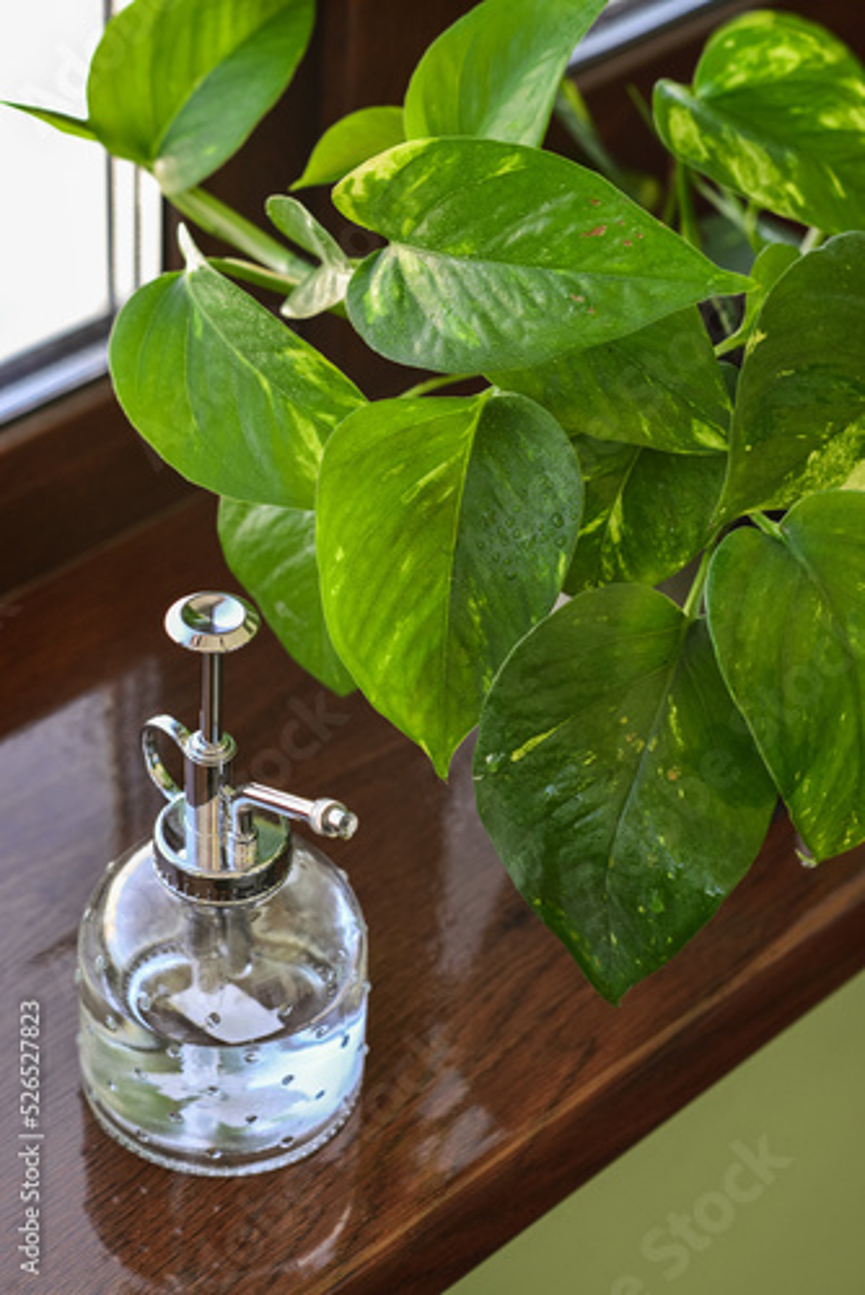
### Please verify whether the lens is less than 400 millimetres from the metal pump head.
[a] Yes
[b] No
b

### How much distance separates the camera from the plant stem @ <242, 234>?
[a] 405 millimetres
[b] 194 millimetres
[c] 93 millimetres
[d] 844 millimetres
d

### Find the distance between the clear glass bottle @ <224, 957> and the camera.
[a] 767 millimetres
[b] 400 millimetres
a

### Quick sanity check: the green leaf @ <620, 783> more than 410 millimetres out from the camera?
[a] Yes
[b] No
a

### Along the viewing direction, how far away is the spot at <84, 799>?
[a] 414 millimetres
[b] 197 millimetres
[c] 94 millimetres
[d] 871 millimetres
d

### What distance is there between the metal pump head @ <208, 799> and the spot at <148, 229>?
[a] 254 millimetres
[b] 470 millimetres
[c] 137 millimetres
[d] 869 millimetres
a

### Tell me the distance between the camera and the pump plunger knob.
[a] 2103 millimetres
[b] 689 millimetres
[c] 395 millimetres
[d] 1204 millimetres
b

